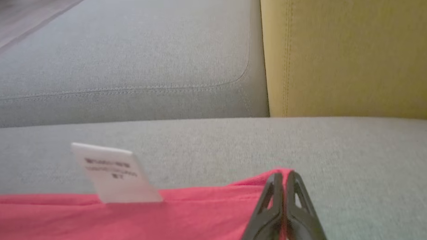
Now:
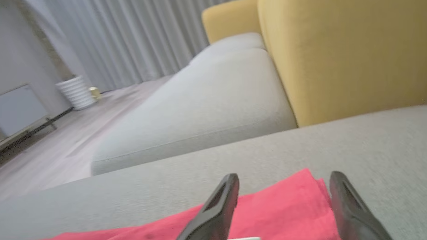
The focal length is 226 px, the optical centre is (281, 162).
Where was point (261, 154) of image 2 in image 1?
[185, 176]
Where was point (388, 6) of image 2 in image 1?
out of view
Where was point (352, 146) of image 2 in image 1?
[331, 198]
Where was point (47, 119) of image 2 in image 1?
out of view
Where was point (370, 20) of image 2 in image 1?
out of view
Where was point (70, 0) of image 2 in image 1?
out of view
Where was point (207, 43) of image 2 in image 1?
out of view
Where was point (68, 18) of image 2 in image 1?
out of view
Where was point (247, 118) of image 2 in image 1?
[197, 78]
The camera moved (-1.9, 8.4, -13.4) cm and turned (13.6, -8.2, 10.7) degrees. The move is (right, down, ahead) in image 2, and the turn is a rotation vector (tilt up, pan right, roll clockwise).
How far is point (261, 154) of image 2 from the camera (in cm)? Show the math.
Match in image 1: (185, 176)
Lens distortion: small
Corrected for the turn = (185, 176) rotated by (-13.6, 8.2, -10.7) degrees = (227, 244)
Disparity in y = 244 - 154 = 90 px
Pixels from centre = 244 - 162 = 82 px
Depth = (focal length · move down - pixels from centre · move ahead) / disparity = (226 · 8.4 - 82 · (-13.4)) / 90 = (1898.4 - (-1098.8)) / 90 = 2997.2 / 90 = 33.3 cm
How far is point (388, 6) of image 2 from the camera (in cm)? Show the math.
Match in image 1: out of view, so can't triangulate
Estimated depth ≈ 38.4 cm
